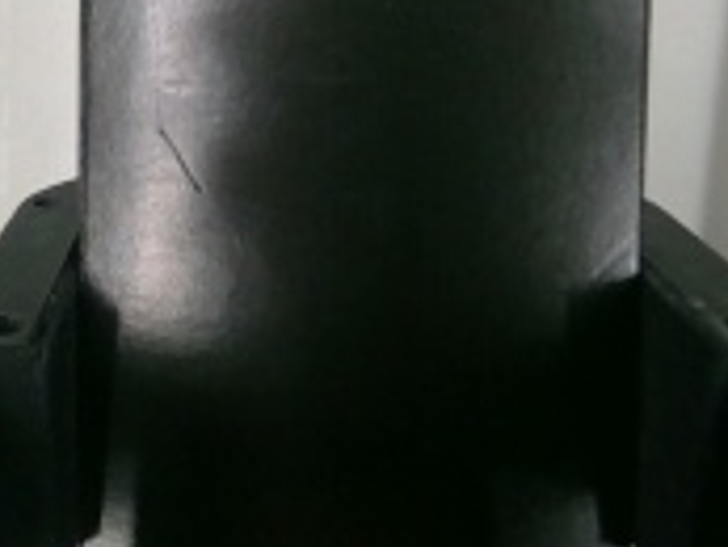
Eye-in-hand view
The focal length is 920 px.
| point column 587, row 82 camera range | 3.1 inches |
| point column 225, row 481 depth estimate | 3.3 inches |
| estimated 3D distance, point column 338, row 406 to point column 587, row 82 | 1.4 inches |
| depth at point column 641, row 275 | 3.4 inches |
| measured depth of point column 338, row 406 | 3.3 inches |
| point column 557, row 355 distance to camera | 3.3 inches |
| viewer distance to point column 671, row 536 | 3.3 inches |
